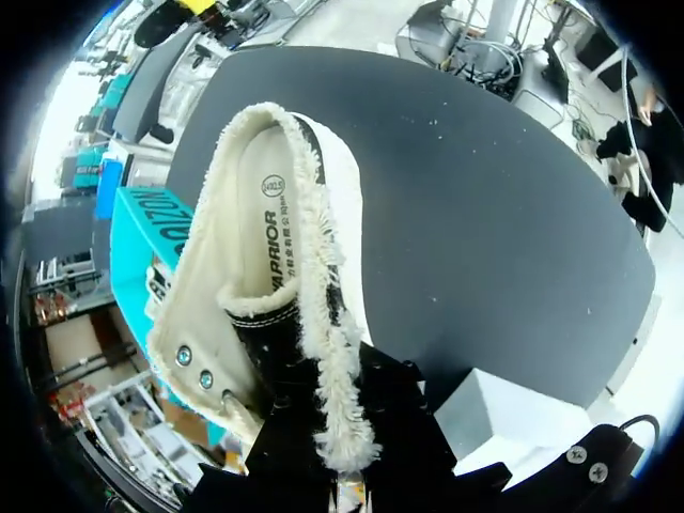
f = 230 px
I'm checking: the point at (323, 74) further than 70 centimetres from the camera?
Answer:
No
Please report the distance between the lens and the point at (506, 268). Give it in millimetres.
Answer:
Approx. 247 millimetres
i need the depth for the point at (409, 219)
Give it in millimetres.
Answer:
Approx. 277 millimetres
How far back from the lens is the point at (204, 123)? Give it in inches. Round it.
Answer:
Approx. 14 inches
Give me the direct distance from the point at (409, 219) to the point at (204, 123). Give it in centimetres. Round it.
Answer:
Approx. 49 centimetres
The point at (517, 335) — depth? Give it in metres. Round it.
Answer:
Approx. 0.25 metres
